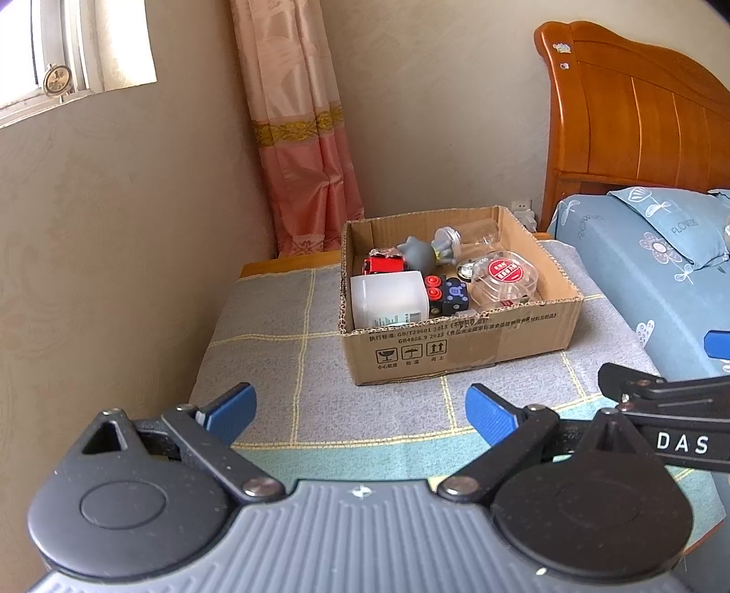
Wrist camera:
Of point 258,286 and point 335,172, which has the smaller depth?
[A] point 335,172
[B] point 258,286
B
How far does point 306,196 lie from the point of view of this shot?
[A] 842 mm
[B] 535 mm
A
I want to know how far point 306,196 is from point 258,286.
[A] 866 mm
[B] 416 mm
[C] 200 mm
B
What is the direct line distance between point 139,267 and point 288,571?
[A] 429 mm
[B] 1809 mm
[C] 209 mm
[D] 881 mm
A
quick q: point 288,571 farther from cam than point 139,267?
[A] Yes
[B] No
B
Estimate the camera's range to point 526,215.
[A] 1164 mm
[B] 2164 mm
A
